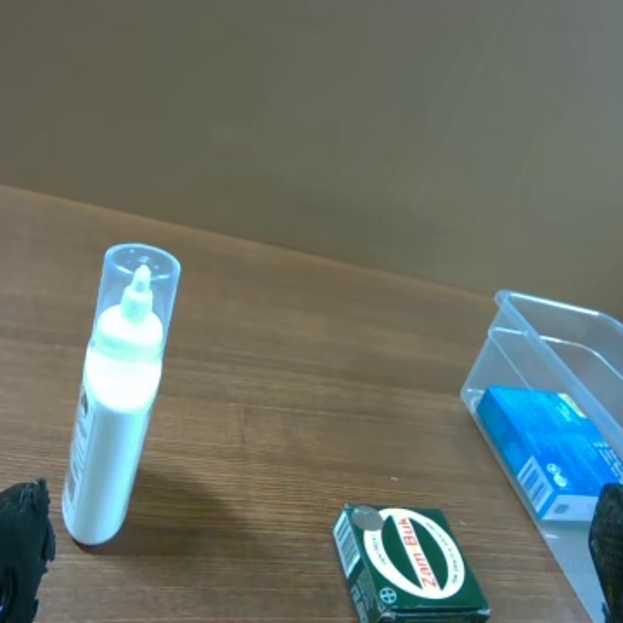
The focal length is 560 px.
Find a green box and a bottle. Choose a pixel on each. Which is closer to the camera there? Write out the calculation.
Green box: at (405, 570), depth ≈ 27.7 cm
Bottle: at (122, 378), depth ≈ 21.9 cm
Depths: 21.9 < 27.7
Closer: bottle
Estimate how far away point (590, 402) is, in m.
0.351
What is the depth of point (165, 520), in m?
0.288
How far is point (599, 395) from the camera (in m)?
0.481
